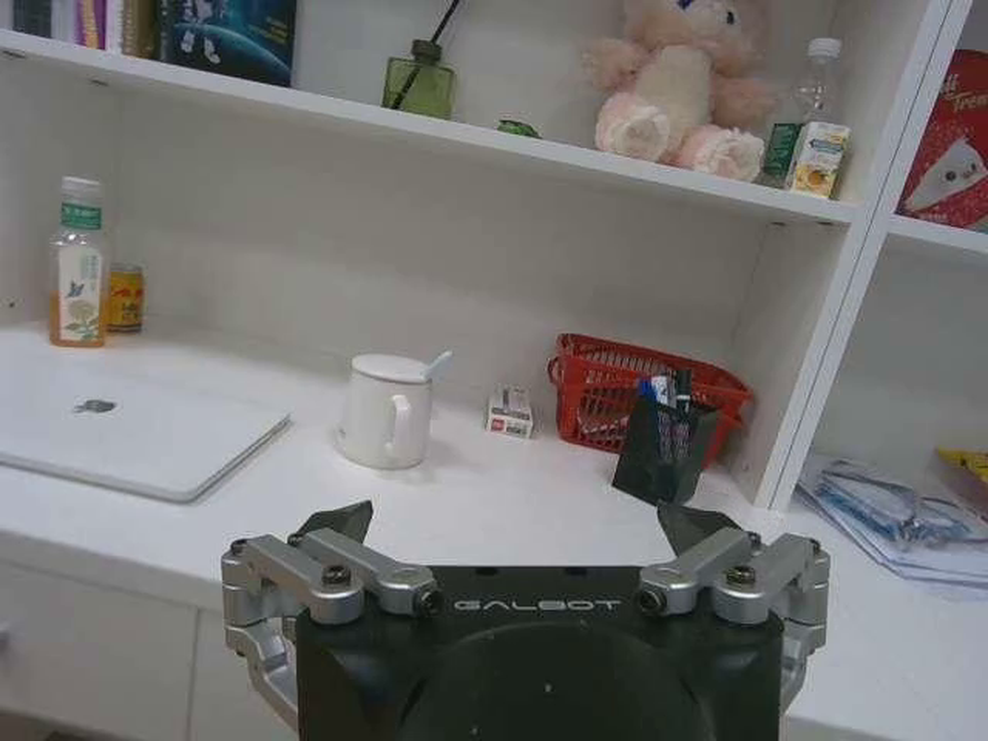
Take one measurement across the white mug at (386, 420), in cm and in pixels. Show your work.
True span ≈ 11.0 cm
Opposite edges: (377, 468), (400, 358)
Span in pixels = √((400 − 377)² + (468 − 358)²) = 112 px
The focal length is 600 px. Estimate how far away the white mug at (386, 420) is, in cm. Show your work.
Depth = focal length × true span ÷ span in pixels = 600 × 11.0 ÷ 112 = 58.9 cm
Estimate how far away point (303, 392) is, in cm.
73.5
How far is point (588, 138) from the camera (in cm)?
81.3
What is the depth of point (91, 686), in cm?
40.9
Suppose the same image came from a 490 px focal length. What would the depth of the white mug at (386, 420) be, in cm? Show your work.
Depth = focal length × true span ÷ span in pixels = 490 × 11.0 ÷ 112 = 48.1 cm
